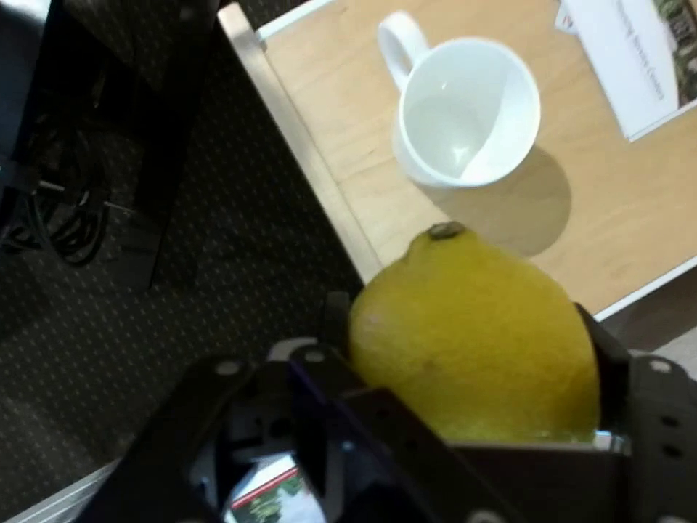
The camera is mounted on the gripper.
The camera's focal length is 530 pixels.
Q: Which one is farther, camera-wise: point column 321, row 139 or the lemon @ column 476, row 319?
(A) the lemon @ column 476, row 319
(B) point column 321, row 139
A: (B) point column 321, row 139
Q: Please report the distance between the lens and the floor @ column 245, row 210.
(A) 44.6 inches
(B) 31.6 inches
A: (A) 44.6 inches
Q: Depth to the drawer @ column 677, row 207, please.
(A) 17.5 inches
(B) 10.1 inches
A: (A) 17.5 inches
